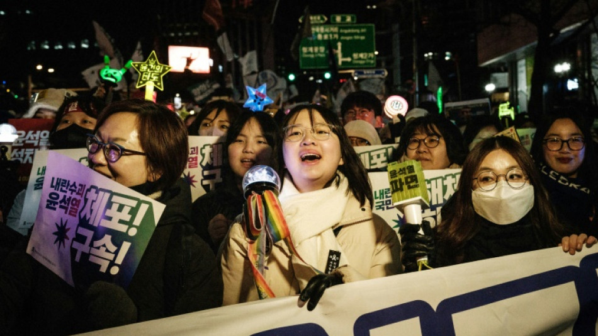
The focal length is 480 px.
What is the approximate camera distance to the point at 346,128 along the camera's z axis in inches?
215

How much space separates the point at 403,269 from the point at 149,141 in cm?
150

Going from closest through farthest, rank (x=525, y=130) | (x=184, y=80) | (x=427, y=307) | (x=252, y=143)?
1. (x=427, y=307)
2. (x=252, y=143)
3. (x=525, y=130)
4. (x=184, y=80)

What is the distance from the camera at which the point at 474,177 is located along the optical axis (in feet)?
9.93

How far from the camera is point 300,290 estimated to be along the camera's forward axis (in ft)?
7.98

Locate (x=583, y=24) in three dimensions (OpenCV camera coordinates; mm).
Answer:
(8891, -4460, 14914)

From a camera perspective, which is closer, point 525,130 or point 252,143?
point 252,143

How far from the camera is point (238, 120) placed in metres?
3.62

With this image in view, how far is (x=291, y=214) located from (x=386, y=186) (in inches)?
66.1

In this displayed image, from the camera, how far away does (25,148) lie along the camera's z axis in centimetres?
464

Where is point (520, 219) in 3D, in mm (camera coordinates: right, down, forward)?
(1381, 322, 2982)

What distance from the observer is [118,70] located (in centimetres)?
891

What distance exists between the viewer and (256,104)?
212 inches

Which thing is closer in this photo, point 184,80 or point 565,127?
point 565,127

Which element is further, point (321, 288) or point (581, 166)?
point (581, 166)

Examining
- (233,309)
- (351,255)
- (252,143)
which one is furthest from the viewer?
(252,143)

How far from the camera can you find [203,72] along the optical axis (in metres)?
21.5

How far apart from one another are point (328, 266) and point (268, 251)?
1.30 ft

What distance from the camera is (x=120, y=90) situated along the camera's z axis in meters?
10.5

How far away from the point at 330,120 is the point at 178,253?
125cm

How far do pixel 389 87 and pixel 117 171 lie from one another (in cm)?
2162

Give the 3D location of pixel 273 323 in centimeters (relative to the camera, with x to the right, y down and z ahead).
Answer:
(-10, 61, 190)

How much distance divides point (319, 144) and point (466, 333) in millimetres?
1229
